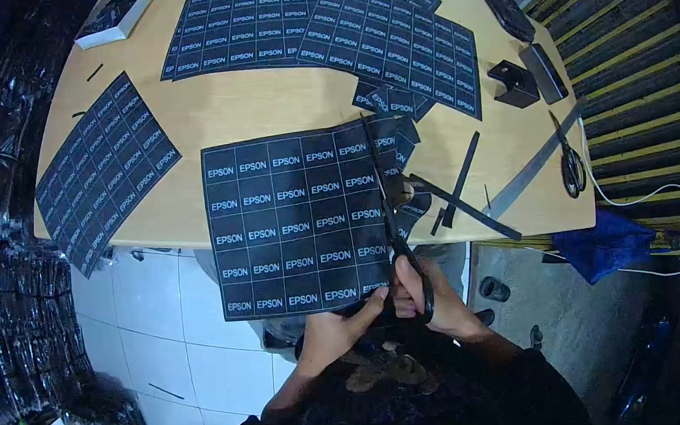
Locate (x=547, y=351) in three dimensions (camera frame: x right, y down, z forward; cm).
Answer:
(161.9, 106.5, 132.7)

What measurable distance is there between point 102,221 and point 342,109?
14.54 inches

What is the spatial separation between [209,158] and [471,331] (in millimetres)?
371

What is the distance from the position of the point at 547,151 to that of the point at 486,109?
0.573ft

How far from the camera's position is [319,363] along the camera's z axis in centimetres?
26.1

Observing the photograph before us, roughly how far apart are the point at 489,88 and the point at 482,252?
1071 millimetres

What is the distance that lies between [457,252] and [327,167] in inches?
21.01

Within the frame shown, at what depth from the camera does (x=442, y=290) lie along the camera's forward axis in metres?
0.26

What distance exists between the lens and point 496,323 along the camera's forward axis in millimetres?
1210

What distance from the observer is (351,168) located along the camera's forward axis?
0.30 m

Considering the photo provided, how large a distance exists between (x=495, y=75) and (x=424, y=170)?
256 millimetres

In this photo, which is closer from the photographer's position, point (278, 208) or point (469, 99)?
point (278, 208)

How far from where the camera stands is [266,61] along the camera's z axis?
0.30 m

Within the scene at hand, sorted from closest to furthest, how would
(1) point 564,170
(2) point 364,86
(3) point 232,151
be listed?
(3) point 232,151
(2) point 364,86
(1) point 564,170

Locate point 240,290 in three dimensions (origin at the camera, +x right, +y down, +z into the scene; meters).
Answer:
(-0.115, 0.092, 0.282)

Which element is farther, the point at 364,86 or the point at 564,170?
the point at 564,170

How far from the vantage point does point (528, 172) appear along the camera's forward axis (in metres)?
0.37

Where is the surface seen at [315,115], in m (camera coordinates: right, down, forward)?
(-0.030, -0.120, 0.310)

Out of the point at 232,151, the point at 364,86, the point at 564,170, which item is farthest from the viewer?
the point at 564,170

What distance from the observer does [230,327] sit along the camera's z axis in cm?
95.5

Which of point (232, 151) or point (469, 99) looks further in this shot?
point (469, 99)

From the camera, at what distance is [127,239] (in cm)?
86.3

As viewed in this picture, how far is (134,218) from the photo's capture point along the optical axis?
0.86 meters
